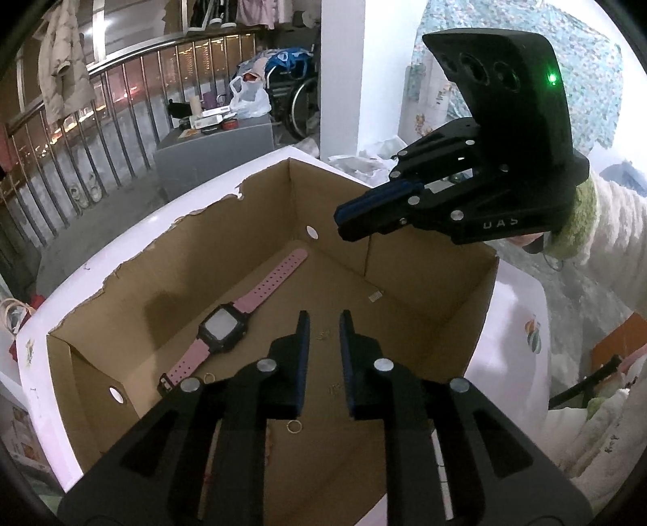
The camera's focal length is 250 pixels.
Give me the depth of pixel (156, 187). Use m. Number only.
1.385

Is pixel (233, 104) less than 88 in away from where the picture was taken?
Yes.

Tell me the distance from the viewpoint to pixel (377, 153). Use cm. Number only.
128.7

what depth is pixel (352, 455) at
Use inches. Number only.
6.1

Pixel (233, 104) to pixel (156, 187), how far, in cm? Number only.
90.3

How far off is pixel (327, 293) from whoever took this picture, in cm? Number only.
26.7

